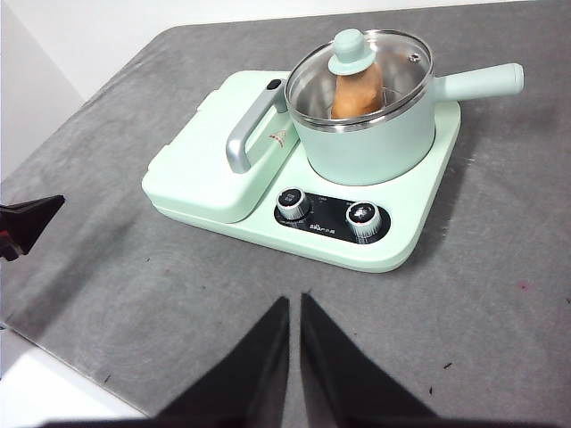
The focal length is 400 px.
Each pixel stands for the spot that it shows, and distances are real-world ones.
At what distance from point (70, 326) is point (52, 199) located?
0.166 metres

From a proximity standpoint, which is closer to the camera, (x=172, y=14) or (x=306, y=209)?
(x=306, y=209)

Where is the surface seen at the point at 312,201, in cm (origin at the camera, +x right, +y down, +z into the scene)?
(2.3, -1.2, 45.3)

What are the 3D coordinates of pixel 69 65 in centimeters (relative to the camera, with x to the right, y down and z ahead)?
(-80.3, -52.9, 145.2)

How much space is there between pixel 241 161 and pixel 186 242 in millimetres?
161

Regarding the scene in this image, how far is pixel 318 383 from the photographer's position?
86 millimetres

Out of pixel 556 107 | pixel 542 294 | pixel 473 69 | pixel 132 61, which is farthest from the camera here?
pixel 132 61

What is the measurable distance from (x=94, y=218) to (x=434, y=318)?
1.748ft

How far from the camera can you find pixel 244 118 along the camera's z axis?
0.475m

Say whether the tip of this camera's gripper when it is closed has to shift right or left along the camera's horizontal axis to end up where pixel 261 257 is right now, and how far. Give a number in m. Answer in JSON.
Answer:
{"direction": "left", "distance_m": 0.039}

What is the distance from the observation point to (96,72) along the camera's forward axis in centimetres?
141.1

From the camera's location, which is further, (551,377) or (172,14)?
(172,14)

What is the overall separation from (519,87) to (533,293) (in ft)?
0.657

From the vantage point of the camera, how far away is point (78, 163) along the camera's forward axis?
0.771 meters

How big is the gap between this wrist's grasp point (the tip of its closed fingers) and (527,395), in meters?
0.303

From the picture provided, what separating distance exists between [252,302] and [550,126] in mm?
416

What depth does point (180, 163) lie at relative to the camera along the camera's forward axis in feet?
1.703

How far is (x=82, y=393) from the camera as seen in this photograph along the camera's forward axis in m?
0.454

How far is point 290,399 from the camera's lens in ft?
1.253

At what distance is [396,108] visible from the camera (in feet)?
1.234

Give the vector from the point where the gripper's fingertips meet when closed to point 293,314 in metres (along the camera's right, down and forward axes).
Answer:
(-0.001, 0.081, 0.313)

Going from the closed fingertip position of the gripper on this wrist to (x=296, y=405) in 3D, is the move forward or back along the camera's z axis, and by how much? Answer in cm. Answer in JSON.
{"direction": "forward", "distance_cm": 25.4}

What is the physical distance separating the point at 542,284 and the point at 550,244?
0.047 metres

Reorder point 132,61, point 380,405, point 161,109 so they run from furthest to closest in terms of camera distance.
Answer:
1. point 132,61
2. point 161,109
3. point 380,405

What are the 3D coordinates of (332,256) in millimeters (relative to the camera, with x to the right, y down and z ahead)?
(41, 45, 410)

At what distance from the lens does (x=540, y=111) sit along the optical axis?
0.511m
